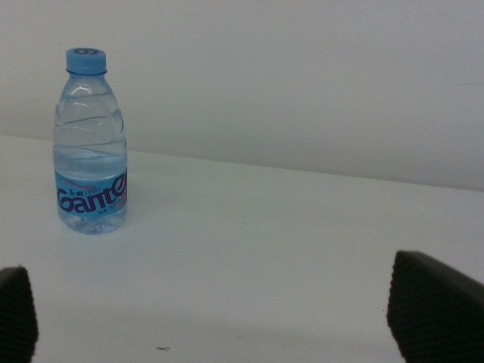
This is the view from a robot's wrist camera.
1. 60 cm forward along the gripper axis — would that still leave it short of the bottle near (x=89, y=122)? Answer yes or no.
No
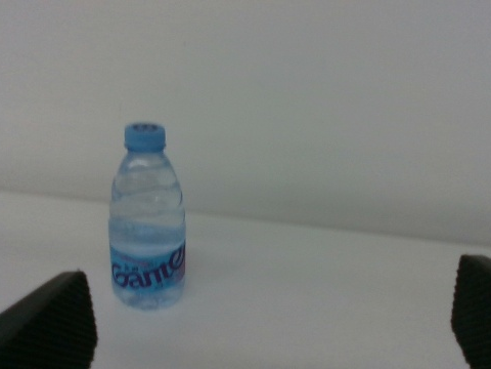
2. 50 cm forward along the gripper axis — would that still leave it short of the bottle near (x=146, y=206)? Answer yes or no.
No
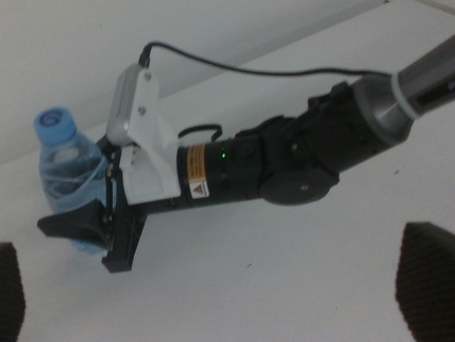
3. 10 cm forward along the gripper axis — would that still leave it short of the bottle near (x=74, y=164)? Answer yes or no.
Yes
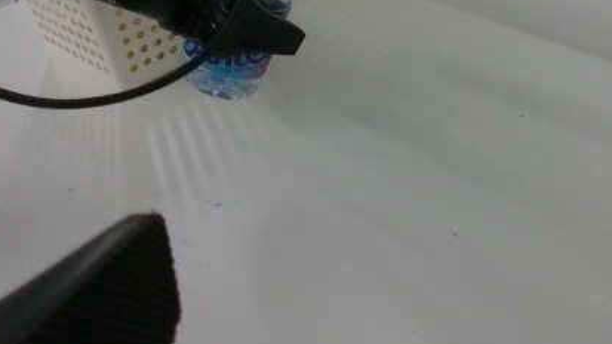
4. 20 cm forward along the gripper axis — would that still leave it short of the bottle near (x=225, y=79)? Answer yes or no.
Yes
